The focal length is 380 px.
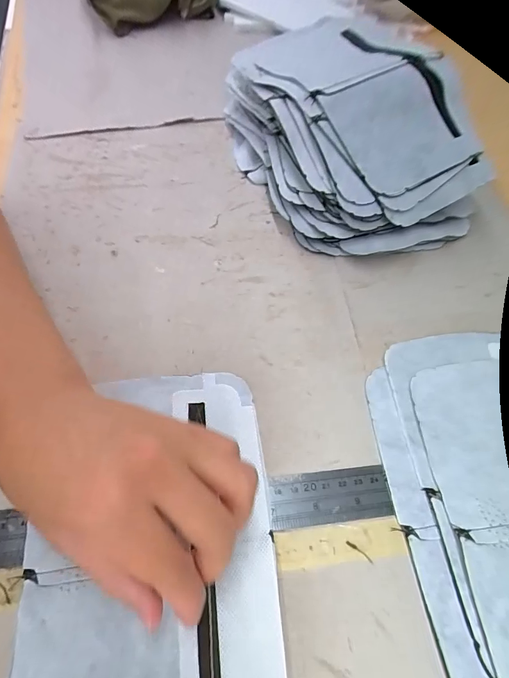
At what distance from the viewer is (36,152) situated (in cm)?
34.4

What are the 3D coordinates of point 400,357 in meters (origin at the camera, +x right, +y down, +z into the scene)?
(0.104, 0.013, 0.268)

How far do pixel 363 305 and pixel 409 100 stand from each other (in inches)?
6.35

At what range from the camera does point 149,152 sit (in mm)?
354

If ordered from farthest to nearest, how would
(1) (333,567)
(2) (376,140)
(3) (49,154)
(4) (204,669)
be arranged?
1. (3) (49,154)
2. (2) (376,140)
3. (1) (333,567)
4. (4) (204,669)

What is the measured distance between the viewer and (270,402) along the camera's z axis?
0.25 metres

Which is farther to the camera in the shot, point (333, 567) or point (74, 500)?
point (333, 567)

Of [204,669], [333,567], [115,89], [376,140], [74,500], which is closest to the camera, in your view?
[74,500]

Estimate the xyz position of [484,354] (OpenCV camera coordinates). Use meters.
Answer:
(0.166, 0.011, 0.270)

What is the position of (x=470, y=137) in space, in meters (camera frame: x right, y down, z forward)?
(0.172, -0.160, 0.298)

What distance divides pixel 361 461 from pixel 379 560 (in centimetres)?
5.4

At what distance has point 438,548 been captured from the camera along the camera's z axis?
0.21m

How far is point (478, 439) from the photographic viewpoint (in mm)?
239

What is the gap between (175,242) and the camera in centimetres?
31.0

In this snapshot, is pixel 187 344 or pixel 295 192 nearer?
pixel 187 344

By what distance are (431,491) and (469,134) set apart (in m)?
0.27

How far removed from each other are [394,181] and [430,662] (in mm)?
296

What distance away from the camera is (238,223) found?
0.32 meters

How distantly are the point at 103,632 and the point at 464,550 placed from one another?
0.20 meters

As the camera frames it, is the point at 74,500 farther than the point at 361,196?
No

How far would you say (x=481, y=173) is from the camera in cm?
30.2

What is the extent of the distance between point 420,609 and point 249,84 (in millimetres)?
398

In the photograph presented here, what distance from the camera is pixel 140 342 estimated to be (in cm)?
26.5
